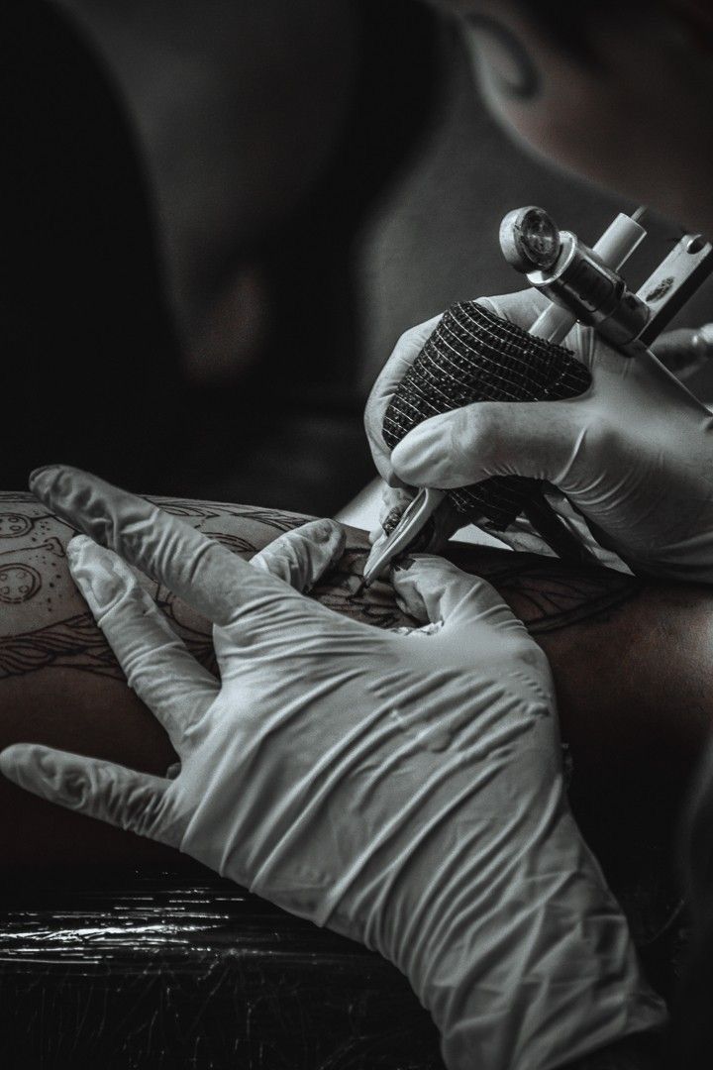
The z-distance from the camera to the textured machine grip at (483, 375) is 475 mm.
